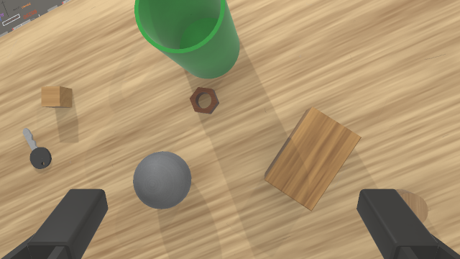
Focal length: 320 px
left or right to line up w/ the key near 37,152? Reply in plain English.
Answer: Looks like left.
The ball near 162,180, left or right of the fingertips, and how much? Reply in plain English.
Answer: 6.3 cm left, approximately.
how much do we translate the arm in the plane normal to the approach direction to target the mug near 189,31
Reply in plain English.
Answer: It needs 4.5 cm left and 0.9 cm up.
Would the gripper have to move left or right to meet the surface at 139,45? Reply in plain English.
Answer: Pretty sure it's left.
does the nut near 197,96 fall within 60 cm of gripper tips
Answer: Yes
distance from camera to the mug near 189,31? Reply in plain English.
Answer: It's 33.9 cm away.
gripper pushed 33 cm where it points... still short of the block near 56,97?
Answer: No
